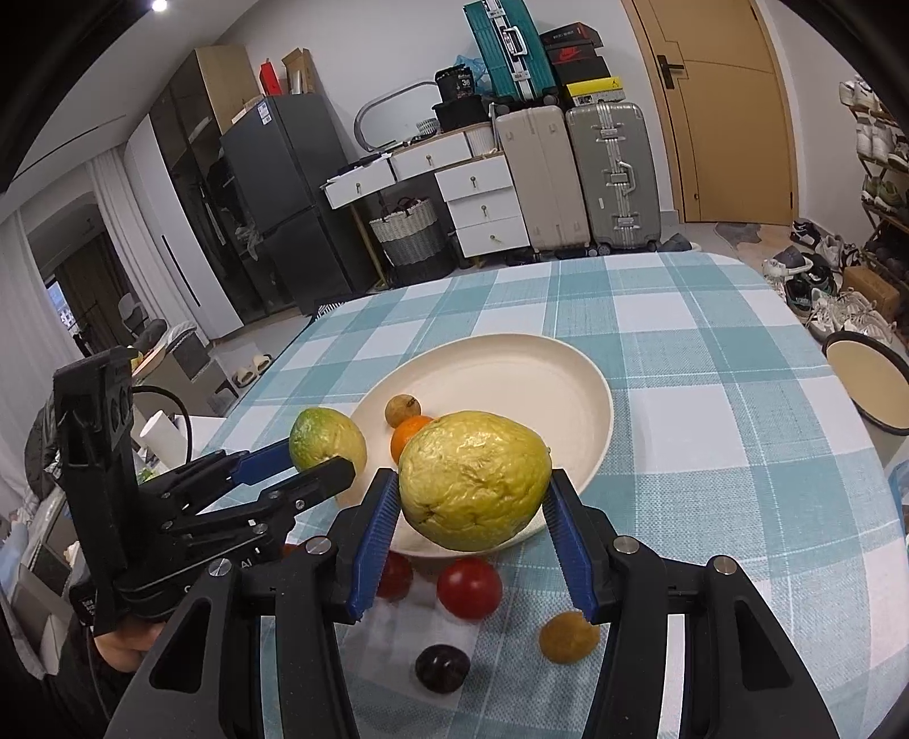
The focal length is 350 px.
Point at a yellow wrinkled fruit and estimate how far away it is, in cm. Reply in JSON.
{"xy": [474, 481], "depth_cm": 9.2}
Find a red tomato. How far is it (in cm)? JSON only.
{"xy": [470, 587], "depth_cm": 14.0}
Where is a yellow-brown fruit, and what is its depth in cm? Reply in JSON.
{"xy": [568, 638], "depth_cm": 11.3}
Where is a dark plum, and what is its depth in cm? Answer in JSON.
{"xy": [441, 668], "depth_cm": 11.8}
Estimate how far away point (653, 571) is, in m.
0.06
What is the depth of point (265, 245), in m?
2.28
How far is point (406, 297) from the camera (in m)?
0.52
